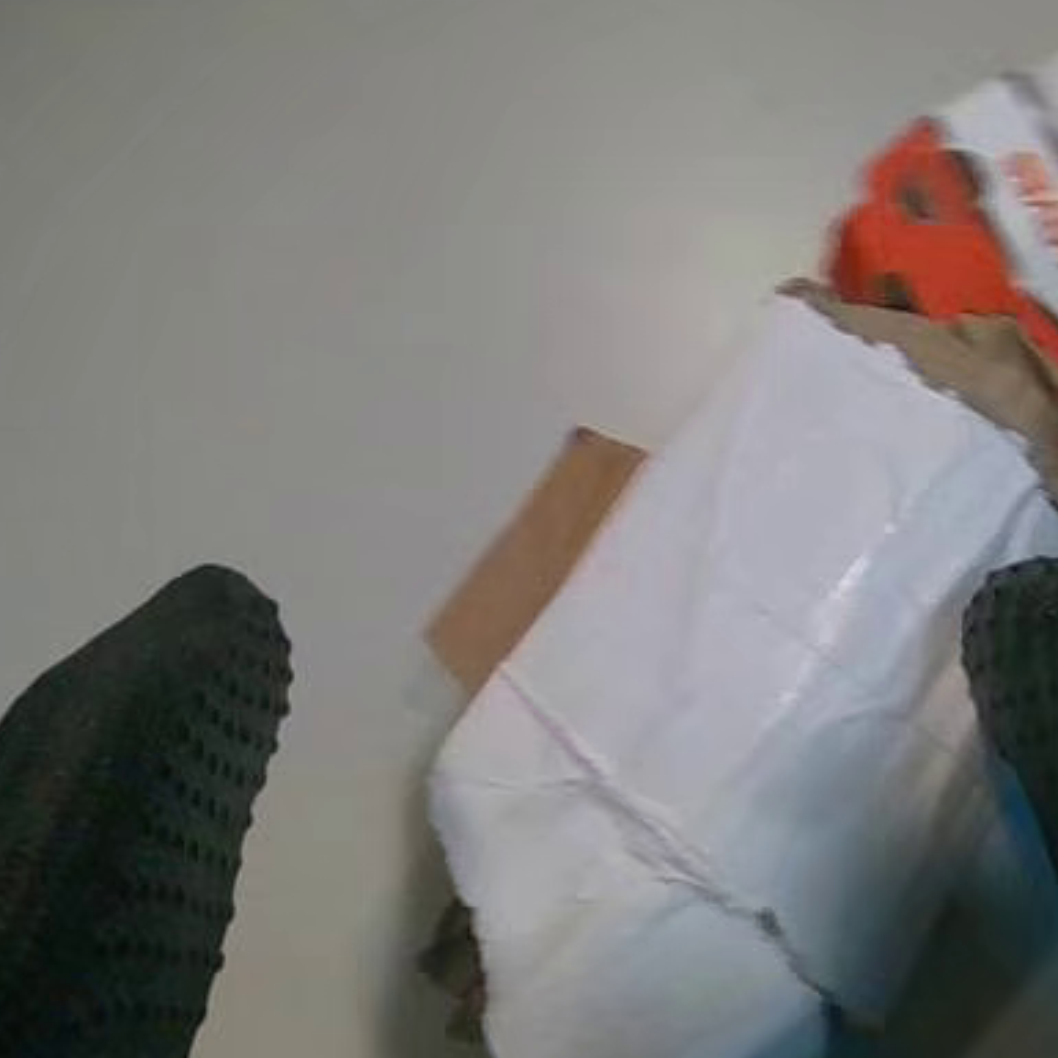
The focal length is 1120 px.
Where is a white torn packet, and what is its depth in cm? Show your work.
Position in the image: (754, 696)
Edges: (526, 635), (927, 925)
Size in pixels = √((927 − 526)² + (925 − 635)²) = 495 px
True size ≈ 4.8 cm
Distance = focal length × true size / size in pixels = 1120 × 4.8 / 495 = 10.9 cm
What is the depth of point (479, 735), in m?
0.118
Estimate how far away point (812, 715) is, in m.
0.103
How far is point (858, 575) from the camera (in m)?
0.108
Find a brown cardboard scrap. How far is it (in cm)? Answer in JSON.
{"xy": [531, 545], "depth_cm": 15.8}
